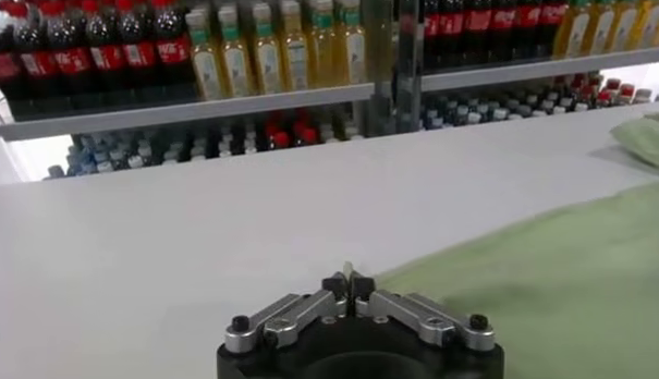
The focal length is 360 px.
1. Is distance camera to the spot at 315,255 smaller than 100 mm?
Nope.
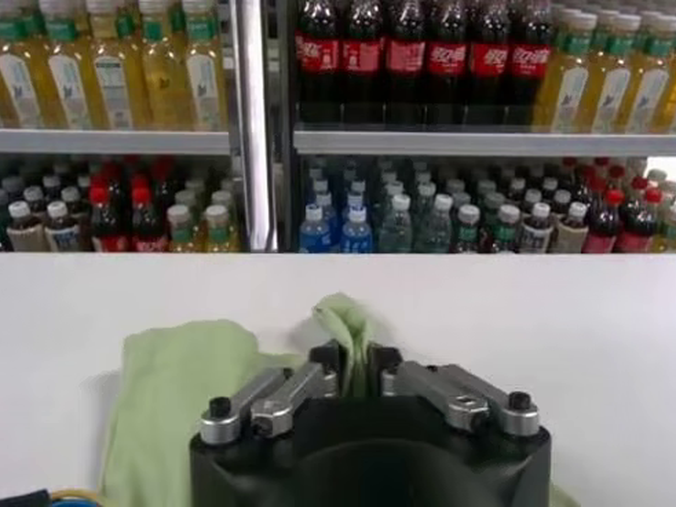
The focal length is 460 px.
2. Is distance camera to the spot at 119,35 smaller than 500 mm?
Nope.
